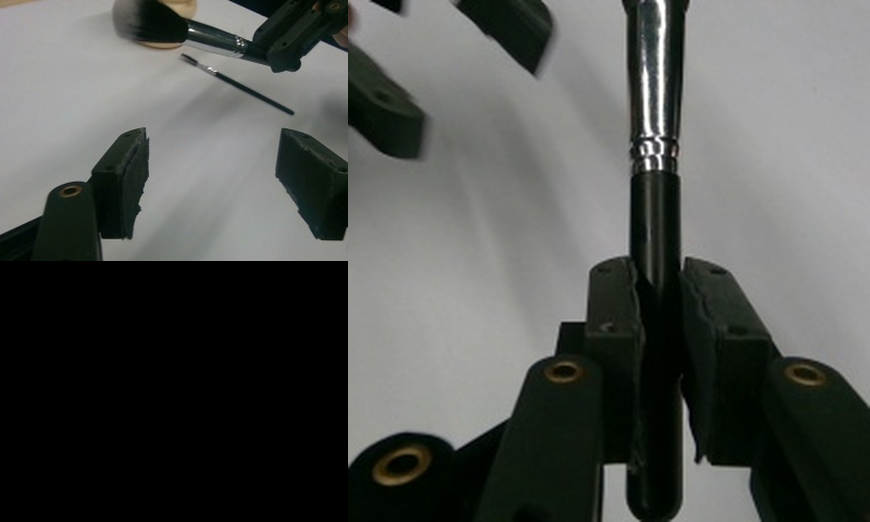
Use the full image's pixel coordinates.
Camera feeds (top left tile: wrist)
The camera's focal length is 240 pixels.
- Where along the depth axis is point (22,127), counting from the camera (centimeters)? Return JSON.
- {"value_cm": 21.6}
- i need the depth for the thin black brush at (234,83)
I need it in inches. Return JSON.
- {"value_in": 12.1}
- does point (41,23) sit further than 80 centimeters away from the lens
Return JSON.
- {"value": false}
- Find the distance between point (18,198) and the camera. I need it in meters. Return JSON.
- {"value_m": 0.175}
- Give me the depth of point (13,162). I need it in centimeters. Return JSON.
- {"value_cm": 19.3}
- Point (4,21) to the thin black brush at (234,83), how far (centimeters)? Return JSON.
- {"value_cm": 31.1}
